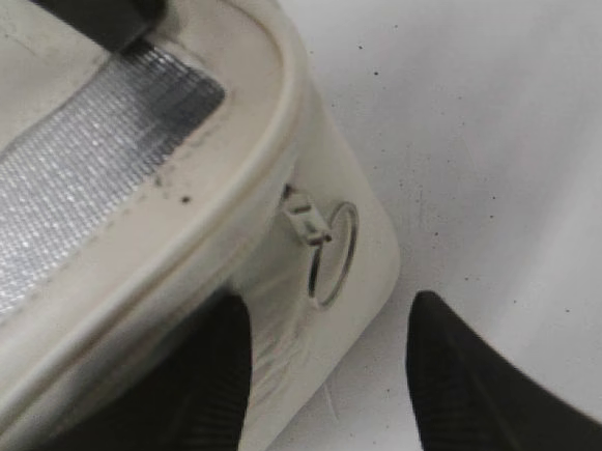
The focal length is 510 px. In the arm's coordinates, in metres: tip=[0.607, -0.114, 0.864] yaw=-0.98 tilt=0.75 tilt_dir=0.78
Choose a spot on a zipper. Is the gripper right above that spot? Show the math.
Zipper: pixel (310, 223)
Where the gripper would land: (363, 357)
Gap right in the picture: about -0.001 m
Gap up in the picture: about 0.024 m
Picture right, in the arm's axes = (cos(yaw), sin(yaw)) = (cos(-0.98), sin(-0.98)) = (0.557, -0.830)
Picture up, in the arm's axes = (-sin(yaw), cos(yaw)) = (0.830, 0.557)
Move = gap right * picture right + gap up * picture up = -0.001 * (0.557, -0.830) + 0.024 * (0.830, 0.557) = (0.019, 0.014) m
Goal = tip + move = (0.607, -0.114) + (0.019, 0.014) = (0.626, -0.100) m
Distance to move = sqrt(0.019^2 + 0.014^2) = 0.024 m
Lined up (within 0.02 m)? 0.024 >= 0.02, so no
